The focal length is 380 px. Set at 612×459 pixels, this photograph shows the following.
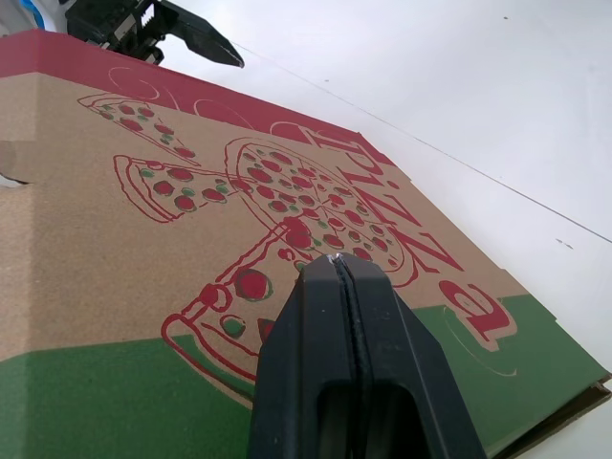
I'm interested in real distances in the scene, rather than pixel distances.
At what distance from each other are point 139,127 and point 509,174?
11.46 inches

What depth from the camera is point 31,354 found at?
0.067 m

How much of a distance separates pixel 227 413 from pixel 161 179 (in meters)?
0.076

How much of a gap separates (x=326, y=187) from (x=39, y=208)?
117 mm

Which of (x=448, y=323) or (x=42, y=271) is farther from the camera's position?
(x=448, y=323)

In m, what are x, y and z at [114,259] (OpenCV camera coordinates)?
(-0.045, 0.007, 0.088)

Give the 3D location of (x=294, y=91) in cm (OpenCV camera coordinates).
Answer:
(-1.5, -15.9, 42.6)

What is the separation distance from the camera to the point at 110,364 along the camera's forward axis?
0.234ft

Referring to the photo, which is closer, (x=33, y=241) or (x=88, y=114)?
(x=33, y=241)

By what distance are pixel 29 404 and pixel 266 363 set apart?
0.040 meters

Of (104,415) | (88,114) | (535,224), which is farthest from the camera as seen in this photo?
(535,224)

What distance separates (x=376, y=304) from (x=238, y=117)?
14.7 cm

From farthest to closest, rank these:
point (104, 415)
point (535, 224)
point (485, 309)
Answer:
point (535, 224) > point (485, 309) > point (104, 415)

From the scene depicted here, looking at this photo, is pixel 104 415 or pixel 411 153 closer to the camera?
pixel 104 415

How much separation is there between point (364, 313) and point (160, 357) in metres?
0.043

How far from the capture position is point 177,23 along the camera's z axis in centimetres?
26.1

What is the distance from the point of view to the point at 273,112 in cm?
21.9

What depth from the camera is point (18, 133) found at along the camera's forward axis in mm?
105

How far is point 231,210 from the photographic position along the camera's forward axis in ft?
0.411

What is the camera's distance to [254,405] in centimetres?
6.0

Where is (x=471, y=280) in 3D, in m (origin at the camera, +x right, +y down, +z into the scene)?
(0.078, 0.024, 0.177)

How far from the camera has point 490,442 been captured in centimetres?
10.2

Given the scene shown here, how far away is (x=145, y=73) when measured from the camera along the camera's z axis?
17.5cm
